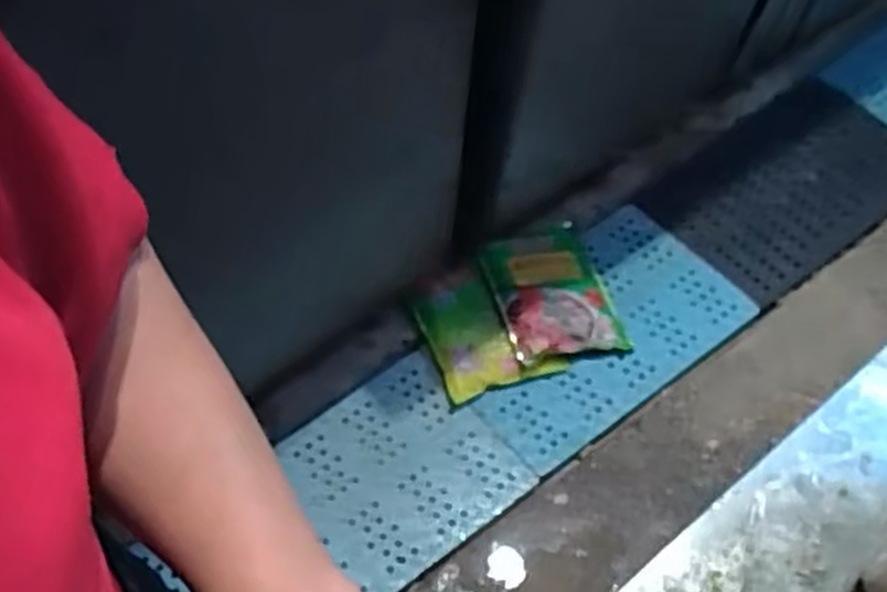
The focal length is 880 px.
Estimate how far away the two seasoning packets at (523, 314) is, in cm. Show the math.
Opposite edges: (425, 341), (602, 284)
Real size ≈ 30.3 cm
Size in pixels = √((602 - 425)² + (341 - 284)²) = 186 px
Distance from the camera = focal length × real size / size in pixels = 880 × 30.3 / 186 = 143.4 cm
